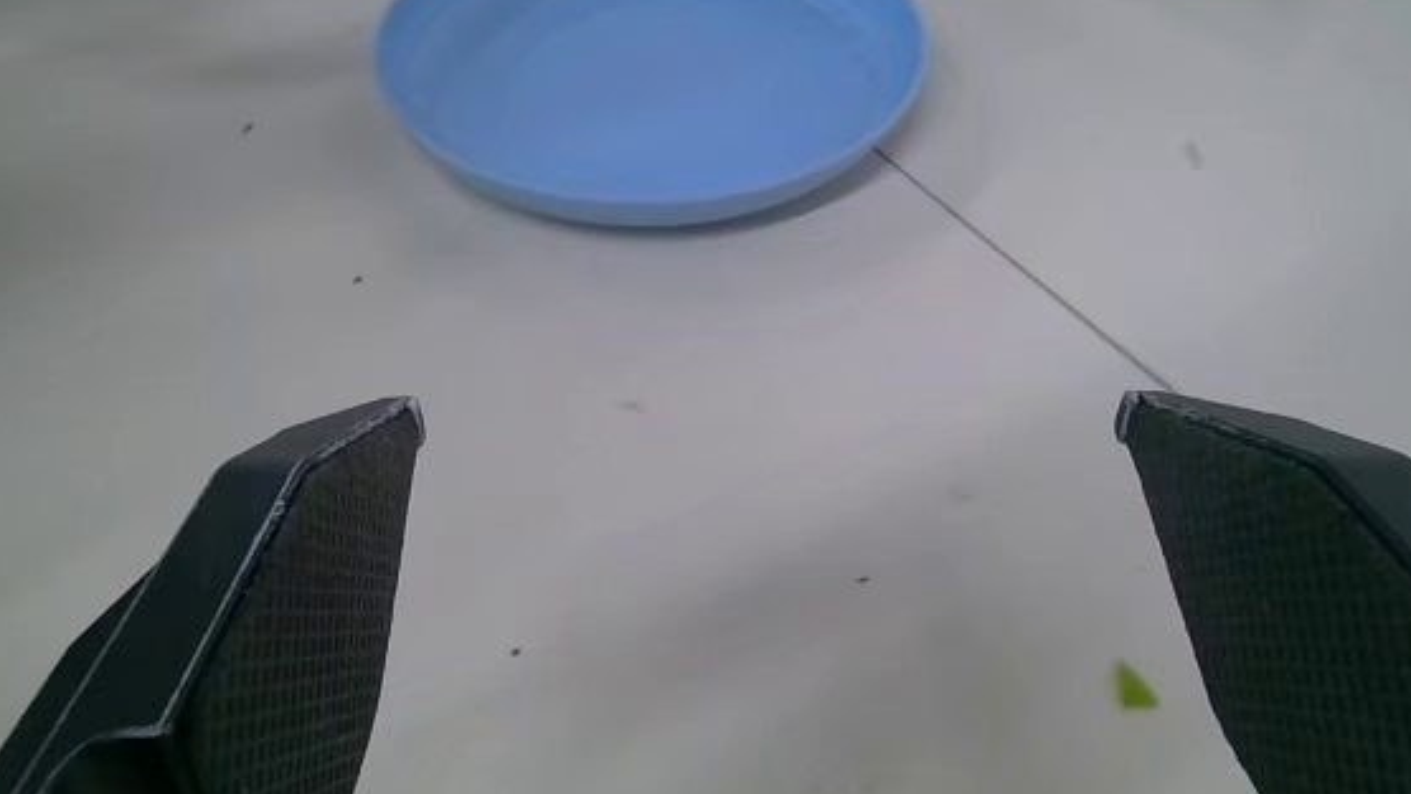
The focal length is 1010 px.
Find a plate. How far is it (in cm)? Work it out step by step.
Location: (650, 57)
Opposite edges: (376, 63), (927, 63)
Apparent span = 927 - 376 = 551 px
True span ~ 19.3 cm
Distance = focal length * true span / apparent span = 1010 * 19.3 / 551 = 35.4 cm
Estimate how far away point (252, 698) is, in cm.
6.5
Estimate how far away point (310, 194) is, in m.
0.33
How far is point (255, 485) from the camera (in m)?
0.07
